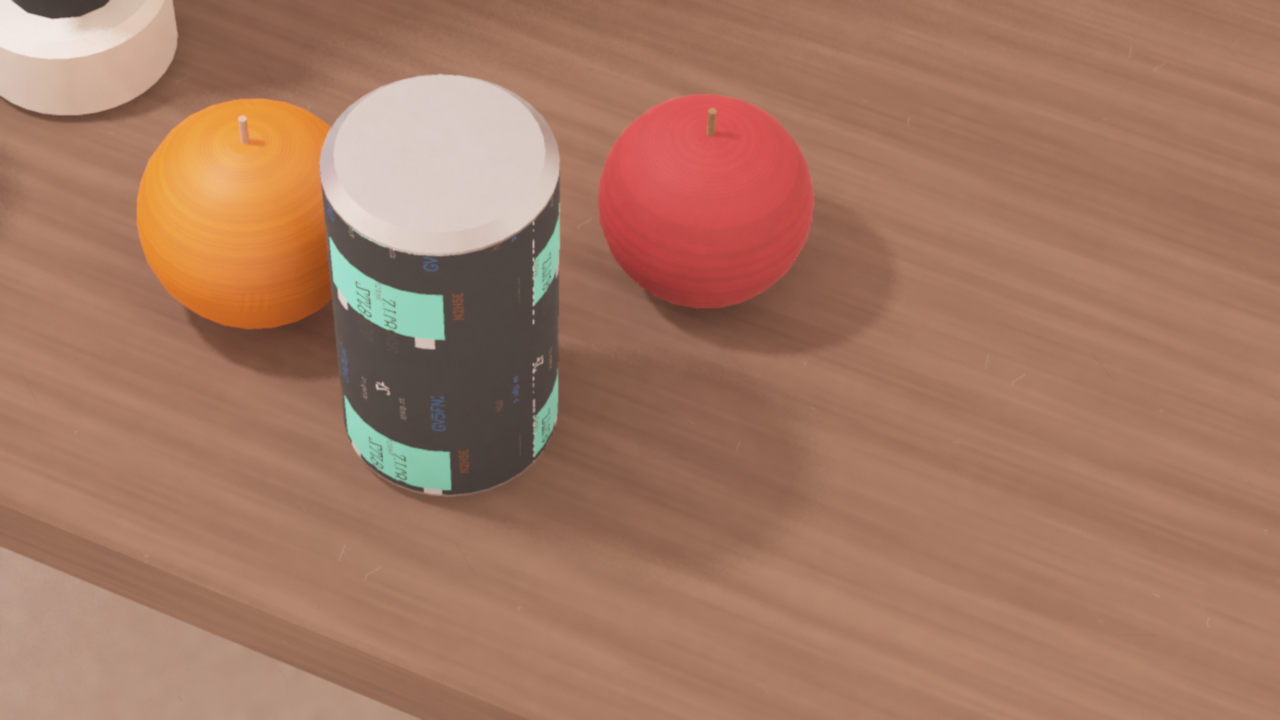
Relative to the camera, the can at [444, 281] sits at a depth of 28.8 inches.
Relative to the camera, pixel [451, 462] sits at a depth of 31.4 inches.
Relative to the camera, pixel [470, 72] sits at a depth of 36.4 inches.
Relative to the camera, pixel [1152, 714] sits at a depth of 30.6 inches.
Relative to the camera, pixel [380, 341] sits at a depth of 29.9 inches.
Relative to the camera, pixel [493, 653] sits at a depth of 30.8 inches.
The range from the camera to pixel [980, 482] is 32.5 inches.
